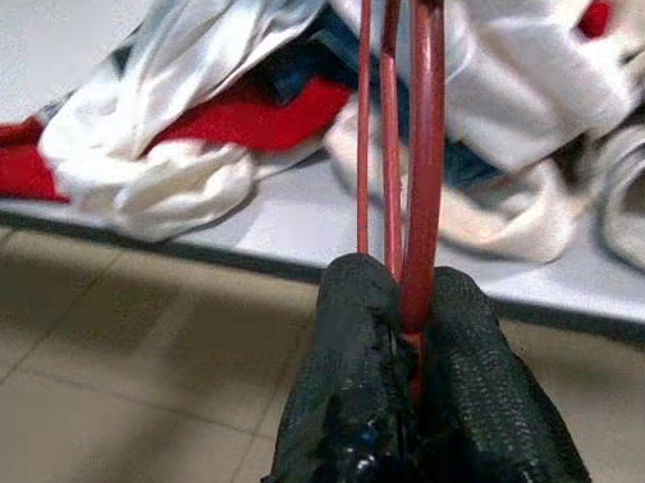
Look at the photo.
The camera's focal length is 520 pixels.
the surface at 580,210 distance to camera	0.267 metres
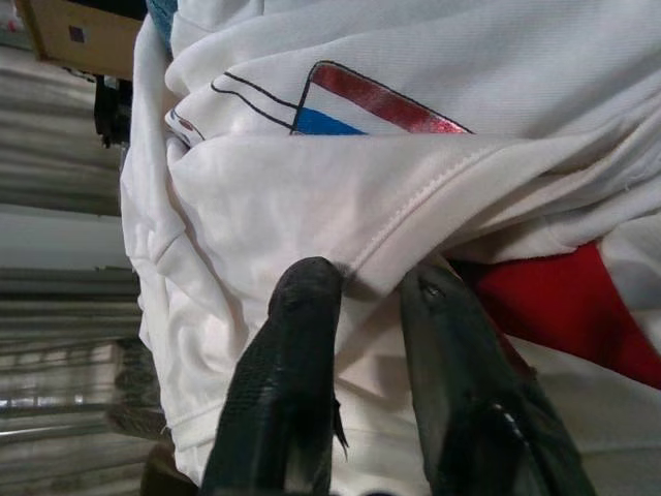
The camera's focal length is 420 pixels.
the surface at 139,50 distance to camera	0.186 metres
